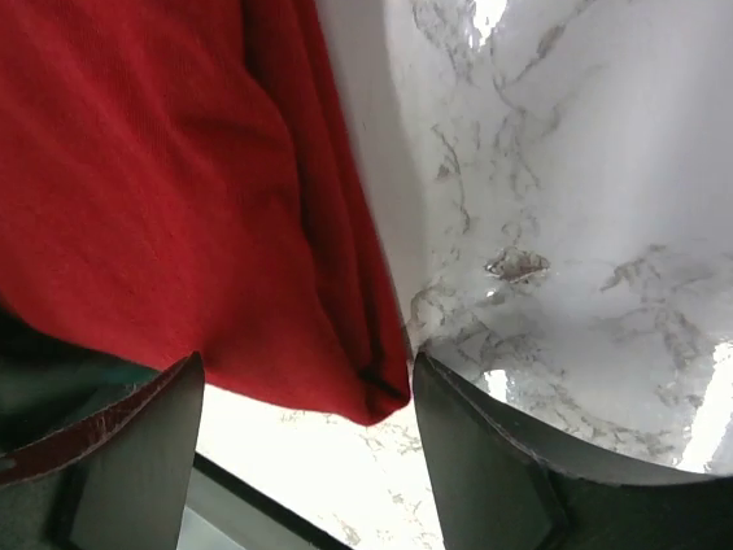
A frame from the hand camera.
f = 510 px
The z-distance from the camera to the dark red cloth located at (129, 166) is 119 mm.
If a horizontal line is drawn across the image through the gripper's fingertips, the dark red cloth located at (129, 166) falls above it.
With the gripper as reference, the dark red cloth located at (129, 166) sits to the left.
